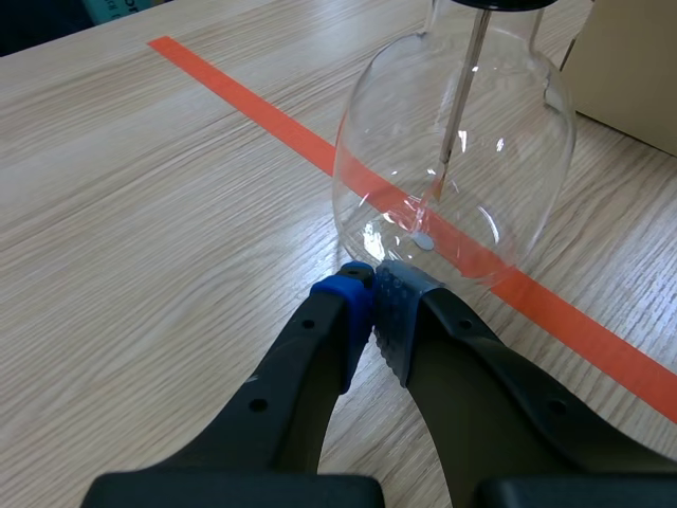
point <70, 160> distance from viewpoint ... 254 mm.
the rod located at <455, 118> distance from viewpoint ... 137 mm.
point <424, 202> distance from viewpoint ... 157 mm.
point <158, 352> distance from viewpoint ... 177 mm.
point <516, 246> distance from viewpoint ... 183 mm.
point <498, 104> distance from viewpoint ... 135 mm.
